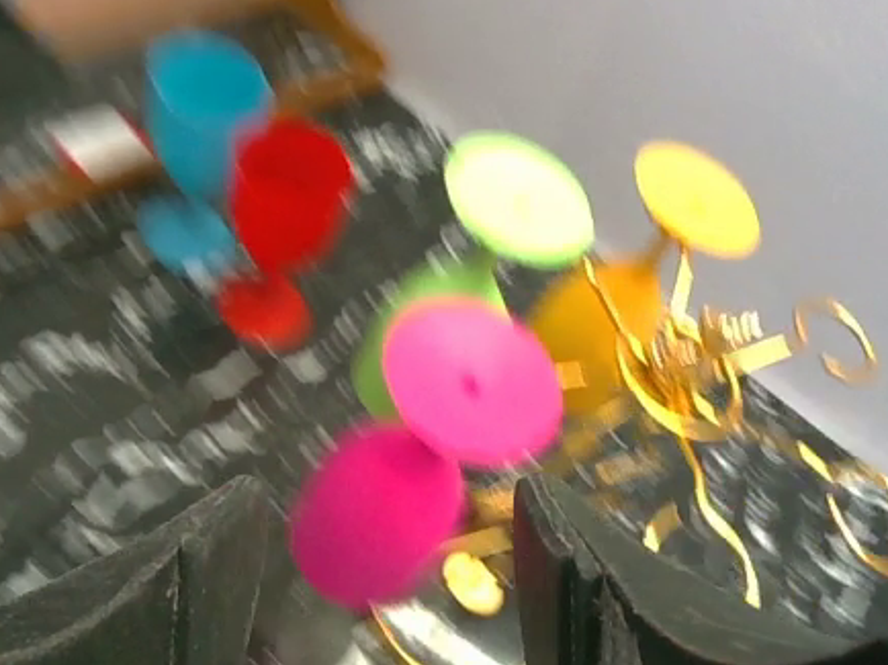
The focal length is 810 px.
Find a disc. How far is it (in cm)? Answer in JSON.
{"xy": [692, 195], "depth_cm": 43.4}
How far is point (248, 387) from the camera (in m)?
0.638
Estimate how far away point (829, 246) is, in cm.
75.2
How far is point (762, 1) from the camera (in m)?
0.673
